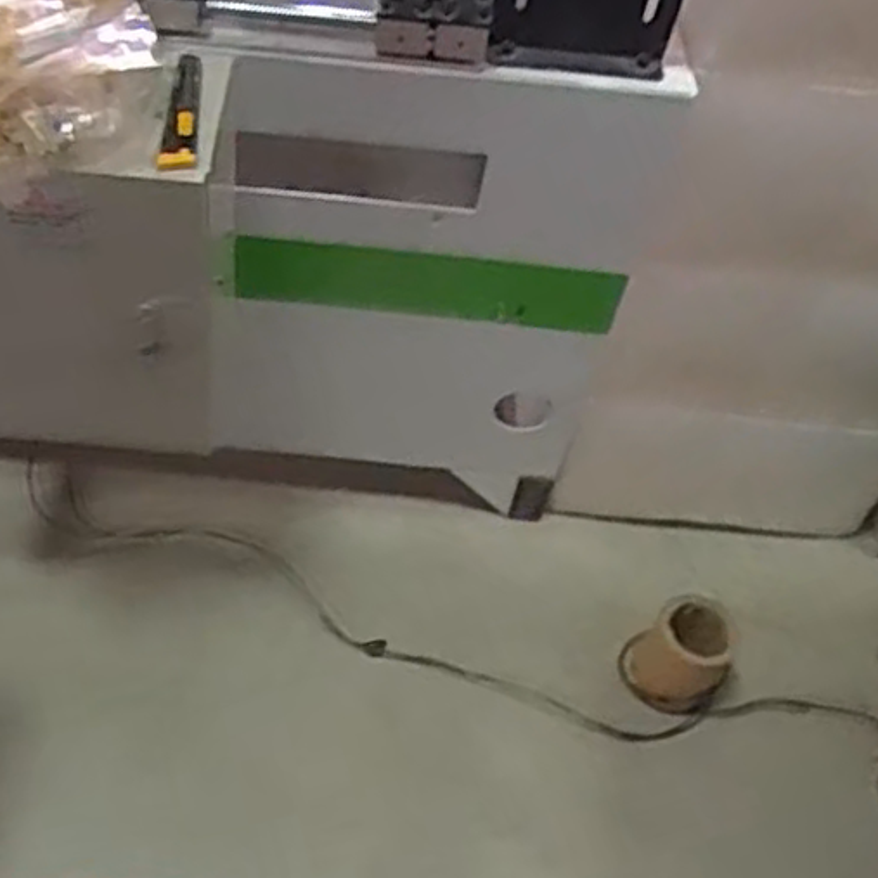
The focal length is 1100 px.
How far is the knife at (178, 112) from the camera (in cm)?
99.0
